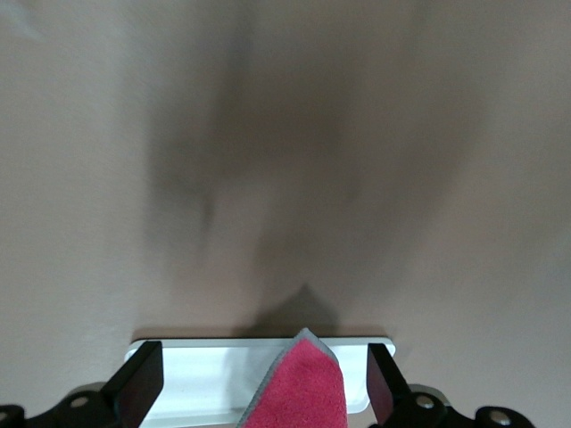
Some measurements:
| d(the crimson-pink cloth at (307, 397), the surface at (19, 333)) | 8.1 inches |
